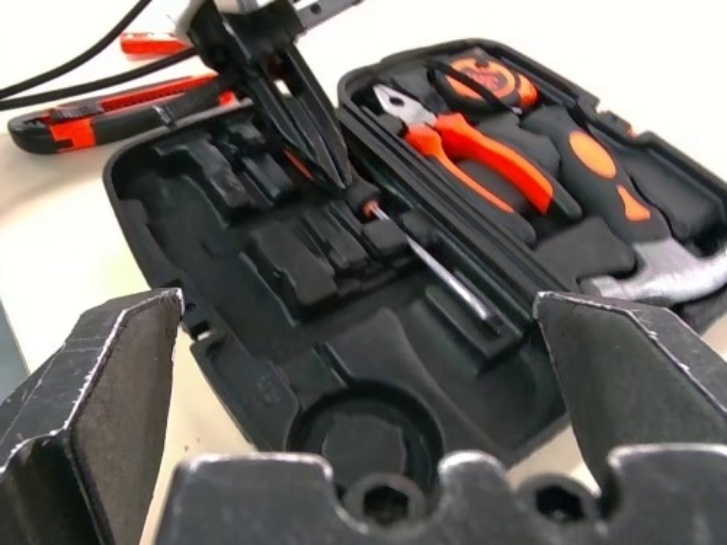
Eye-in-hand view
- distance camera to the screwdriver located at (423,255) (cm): 27.8
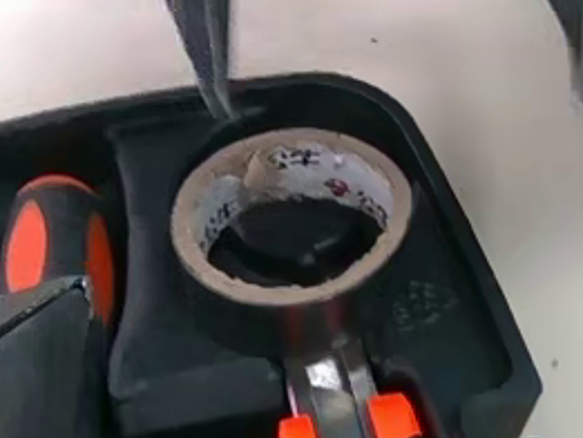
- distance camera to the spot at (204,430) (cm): 18.2
